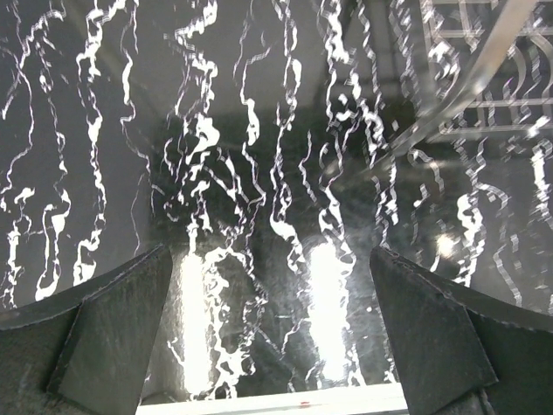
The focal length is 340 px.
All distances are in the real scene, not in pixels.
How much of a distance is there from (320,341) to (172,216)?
0.211m

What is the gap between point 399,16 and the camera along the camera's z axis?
1.382ft

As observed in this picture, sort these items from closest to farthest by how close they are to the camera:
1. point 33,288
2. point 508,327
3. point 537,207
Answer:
point 508,327
point 33,288
point 537,207

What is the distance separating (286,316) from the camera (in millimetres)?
368

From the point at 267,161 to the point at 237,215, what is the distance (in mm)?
71

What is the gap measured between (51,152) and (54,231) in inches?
3.46

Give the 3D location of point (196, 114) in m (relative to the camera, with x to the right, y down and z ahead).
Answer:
(-0.092, -0.106, 0.391)

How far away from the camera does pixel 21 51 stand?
389 millimetres

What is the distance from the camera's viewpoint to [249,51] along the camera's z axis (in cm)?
40.5

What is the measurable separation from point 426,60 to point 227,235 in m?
0.321

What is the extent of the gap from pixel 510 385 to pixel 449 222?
0.362 metres

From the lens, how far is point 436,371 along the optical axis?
9.1 centimetres

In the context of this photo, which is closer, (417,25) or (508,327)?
(508,327)

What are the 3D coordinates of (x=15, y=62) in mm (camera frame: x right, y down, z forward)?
(-298, -165, 388)

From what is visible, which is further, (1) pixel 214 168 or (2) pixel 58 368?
(1) pixel 214 168

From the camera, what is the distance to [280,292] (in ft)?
1.217

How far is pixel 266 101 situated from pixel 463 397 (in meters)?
0.365

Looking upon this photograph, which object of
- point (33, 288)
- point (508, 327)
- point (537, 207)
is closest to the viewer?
point (508, 327)

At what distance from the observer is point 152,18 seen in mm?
403

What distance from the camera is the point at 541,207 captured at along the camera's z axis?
39.9cm

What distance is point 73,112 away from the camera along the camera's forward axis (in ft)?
1.259

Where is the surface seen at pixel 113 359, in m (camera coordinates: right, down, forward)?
(-0.046, 0.043, 0.094)

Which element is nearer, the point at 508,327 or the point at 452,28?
the point at 508,327
